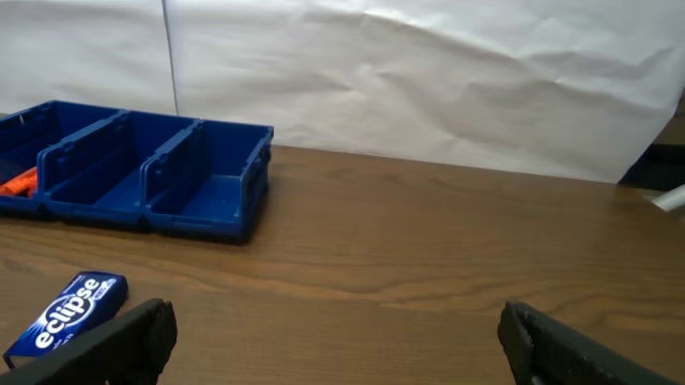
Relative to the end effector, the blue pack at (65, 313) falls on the left.
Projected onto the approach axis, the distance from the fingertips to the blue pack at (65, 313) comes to 10.2 cm.
